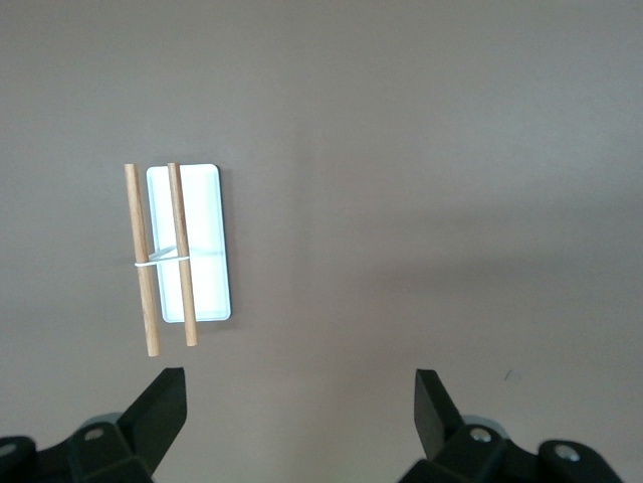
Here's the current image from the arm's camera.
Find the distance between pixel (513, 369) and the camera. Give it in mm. 647
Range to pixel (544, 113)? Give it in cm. 58.6
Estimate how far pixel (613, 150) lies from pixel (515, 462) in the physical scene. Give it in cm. 66.5
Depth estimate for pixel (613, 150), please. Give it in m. 0.596
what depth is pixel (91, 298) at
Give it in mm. 618
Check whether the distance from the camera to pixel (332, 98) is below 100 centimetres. Yes
